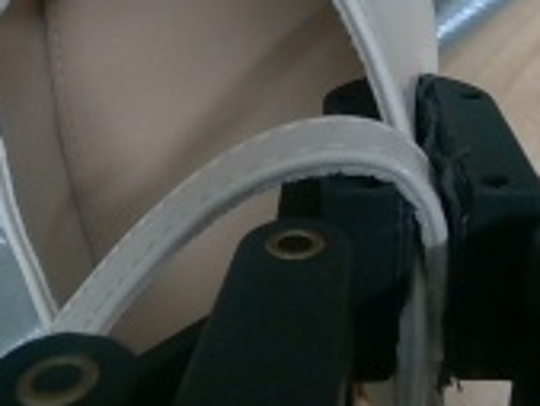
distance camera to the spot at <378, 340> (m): 0.089
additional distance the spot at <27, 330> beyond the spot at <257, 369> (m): 0.106
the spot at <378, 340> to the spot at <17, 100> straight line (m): 0.088
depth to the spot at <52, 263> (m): 0.147
